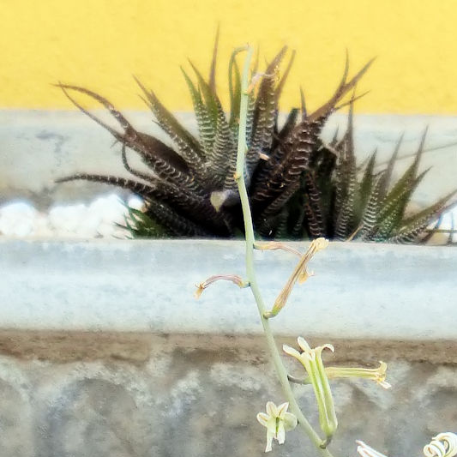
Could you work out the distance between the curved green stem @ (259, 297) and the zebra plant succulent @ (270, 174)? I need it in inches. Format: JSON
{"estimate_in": 5}
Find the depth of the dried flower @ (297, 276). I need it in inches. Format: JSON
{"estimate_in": 11}
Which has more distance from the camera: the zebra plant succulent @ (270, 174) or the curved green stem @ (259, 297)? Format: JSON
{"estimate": "zebra plant succulent"}
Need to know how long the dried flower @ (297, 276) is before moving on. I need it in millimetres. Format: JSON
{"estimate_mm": 26}
